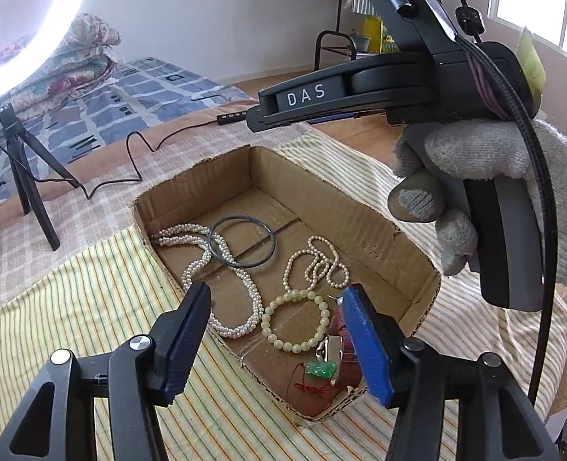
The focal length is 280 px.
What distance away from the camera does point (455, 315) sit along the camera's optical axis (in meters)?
0.242

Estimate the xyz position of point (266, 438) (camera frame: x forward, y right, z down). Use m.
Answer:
(0.172, -0.011, 0.158)

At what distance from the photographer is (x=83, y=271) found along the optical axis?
0.260m

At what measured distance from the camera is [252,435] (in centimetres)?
17.3

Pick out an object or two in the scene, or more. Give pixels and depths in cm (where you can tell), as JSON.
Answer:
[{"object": "yellow striped cloth", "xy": [44, 317], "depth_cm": 21.2}, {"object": "small green pendant", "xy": [322, 370], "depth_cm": 19.8}, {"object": "long doubled pearl necklace", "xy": [246, 289]}, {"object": "smaller pearl strand", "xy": [320, 264]}, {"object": "thin dark bangle", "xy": [244, 242]}]

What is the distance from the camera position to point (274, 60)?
69.11 inches

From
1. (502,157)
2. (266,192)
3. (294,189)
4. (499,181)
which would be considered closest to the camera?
(502,157)

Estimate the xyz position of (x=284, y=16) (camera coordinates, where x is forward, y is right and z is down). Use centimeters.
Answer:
(154.6, 1.9, -146.2)

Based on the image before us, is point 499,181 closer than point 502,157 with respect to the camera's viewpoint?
No

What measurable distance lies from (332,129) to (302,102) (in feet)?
3.996

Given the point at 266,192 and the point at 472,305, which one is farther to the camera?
the point at 266,192

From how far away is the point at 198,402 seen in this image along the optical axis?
18.7cm

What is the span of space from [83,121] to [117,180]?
0.436 metres

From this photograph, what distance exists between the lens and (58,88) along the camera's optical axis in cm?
67.9

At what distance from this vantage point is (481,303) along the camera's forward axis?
9.75 inches

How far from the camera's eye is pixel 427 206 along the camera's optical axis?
4.62 inches

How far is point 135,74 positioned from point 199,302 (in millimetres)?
1225

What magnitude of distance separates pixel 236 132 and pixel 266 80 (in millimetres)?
1514
